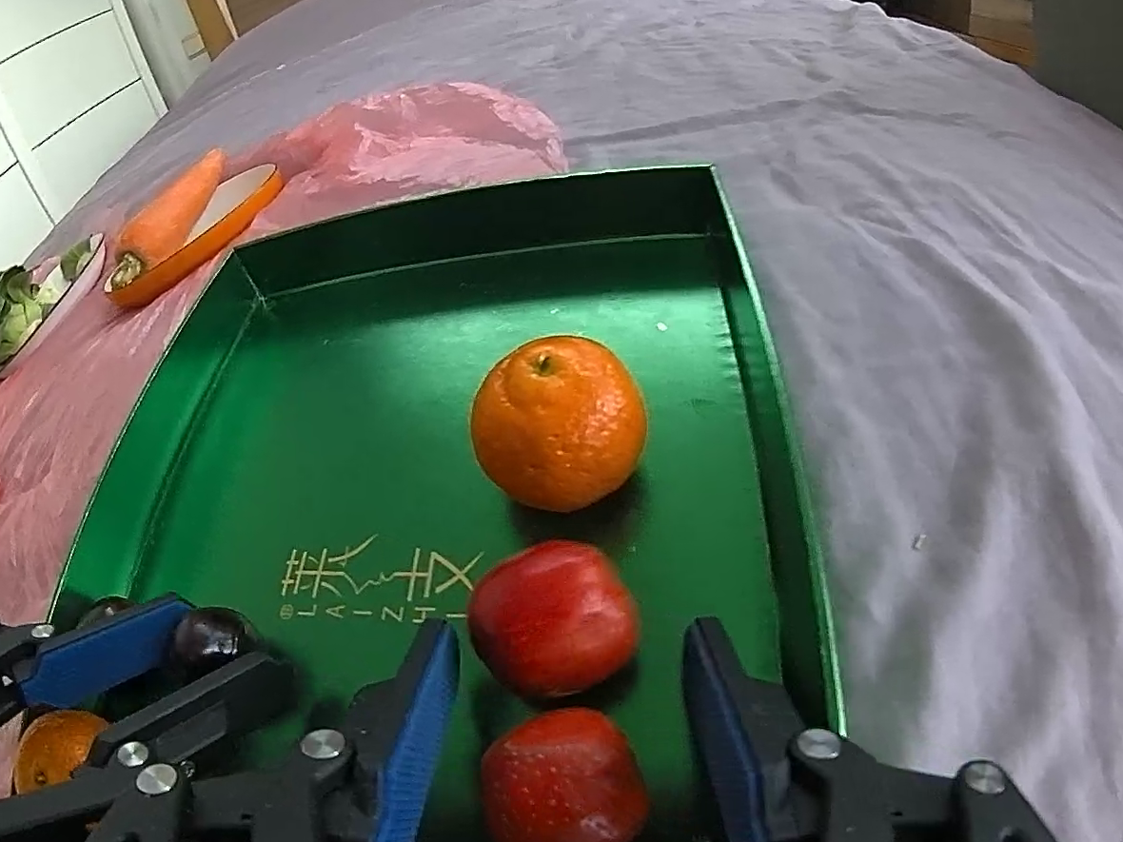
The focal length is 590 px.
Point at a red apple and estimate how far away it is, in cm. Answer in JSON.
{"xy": [555, 618], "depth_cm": 10.8}
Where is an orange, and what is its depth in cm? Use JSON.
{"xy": [560, 438], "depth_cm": 13.0}
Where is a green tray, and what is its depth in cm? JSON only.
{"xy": [303, 452], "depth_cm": 18.4}
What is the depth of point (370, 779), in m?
0.069
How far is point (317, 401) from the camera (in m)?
0.197
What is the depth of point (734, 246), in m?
0.166
